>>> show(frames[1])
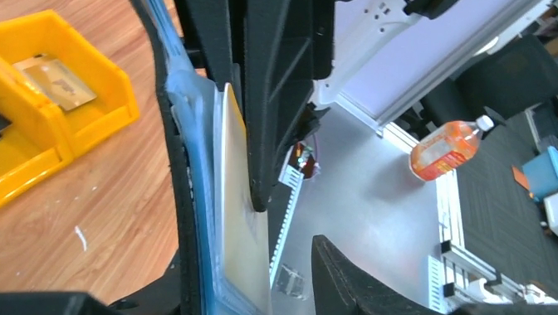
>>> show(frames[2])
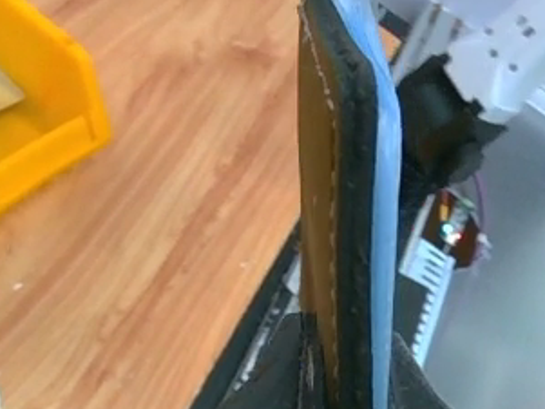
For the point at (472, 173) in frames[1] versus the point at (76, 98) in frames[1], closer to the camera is the point at (76, 98) in frames[1].
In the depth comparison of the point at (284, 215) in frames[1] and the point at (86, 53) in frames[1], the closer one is the point at (86, 53) in frames[1].
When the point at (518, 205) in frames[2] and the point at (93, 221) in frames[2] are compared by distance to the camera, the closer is the point at (93, 221) in frames[2].
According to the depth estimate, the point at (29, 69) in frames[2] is 23.0 inches from the camera.
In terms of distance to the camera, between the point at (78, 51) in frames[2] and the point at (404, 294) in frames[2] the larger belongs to the point at (404, 294) in frames[2].
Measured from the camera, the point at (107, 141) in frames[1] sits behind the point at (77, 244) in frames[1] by 3.5 inches.
